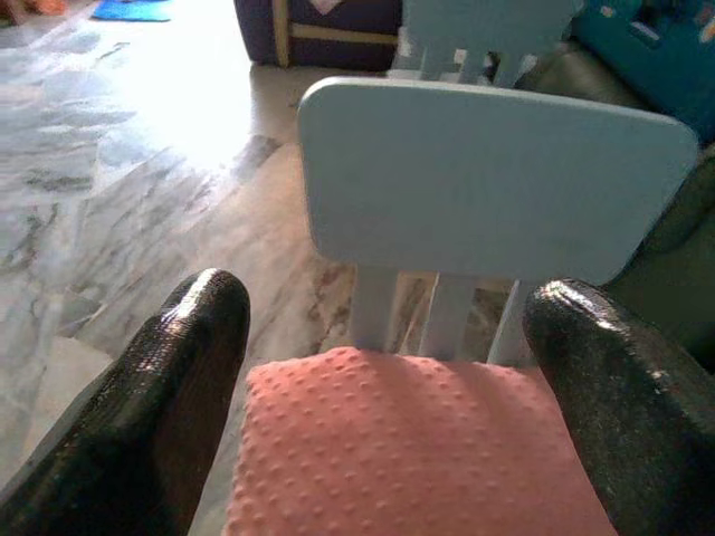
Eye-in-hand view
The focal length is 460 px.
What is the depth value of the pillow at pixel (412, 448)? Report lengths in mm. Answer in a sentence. The distance from the camera to the pillow at pixel (412, 448) comes out to 446 millimeters.
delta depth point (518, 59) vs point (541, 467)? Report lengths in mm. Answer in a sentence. Relative to point (541, 467), point (518, 59) is further back by 591 millimeters.
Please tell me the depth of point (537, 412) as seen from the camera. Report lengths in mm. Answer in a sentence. The photo places point (537, 412) at a depth of 493 millimeters.
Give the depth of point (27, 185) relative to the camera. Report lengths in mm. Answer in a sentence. The range from the camera to point (27, 185) is 1256 millimeters.
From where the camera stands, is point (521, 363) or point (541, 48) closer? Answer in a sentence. From the camera's viewpoint, the closer of point (521, 363) and point (541, 48) is point (521, 363).
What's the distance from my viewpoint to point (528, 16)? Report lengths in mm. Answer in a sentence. The range from the camera to point (528, 16) is 955 millimeters.
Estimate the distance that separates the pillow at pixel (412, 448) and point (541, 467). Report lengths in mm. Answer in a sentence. Between the pillow at pixel (412, 448) and point (541, 467), the distance is 128 millimeters.
